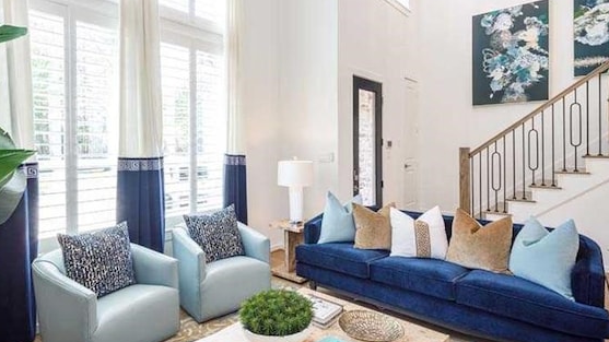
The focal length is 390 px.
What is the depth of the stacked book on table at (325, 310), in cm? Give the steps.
Opposite edges: (312, 308), (343, 308)
Physical span ~ 18.3 cm
Apparent span = 343 - 312 = 31 px
Depth = focal length * physical span / apparent span = 390 * 18.3 / 31 = 230.2 cm
